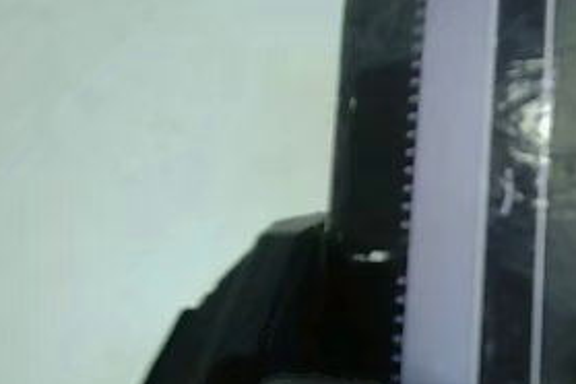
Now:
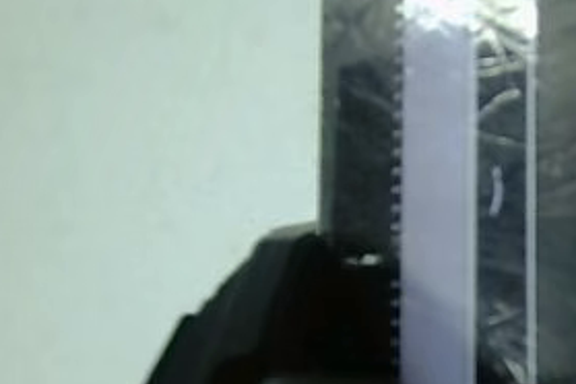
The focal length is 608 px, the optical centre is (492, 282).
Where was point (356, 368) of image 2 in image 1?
on the gripper
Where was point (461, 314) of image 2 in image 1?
moved
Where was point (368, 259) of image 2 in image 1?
moved
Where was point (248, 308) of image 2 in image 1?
on the gripper
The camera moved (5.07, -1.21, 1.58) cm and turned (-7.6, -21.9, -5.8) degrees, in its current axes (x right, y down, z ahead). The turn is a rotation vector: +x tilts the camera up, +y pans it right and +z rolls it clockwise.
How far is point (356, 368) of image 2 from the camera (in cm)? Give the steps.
Same point in image 1: it moves with the camera, so can't triangulate
Depth ~ 9.8 cm
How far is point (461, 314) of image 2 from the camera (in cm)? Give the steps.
Same point in image 1: it moved, so can't triangulate
Depth ~ 9.1 cm
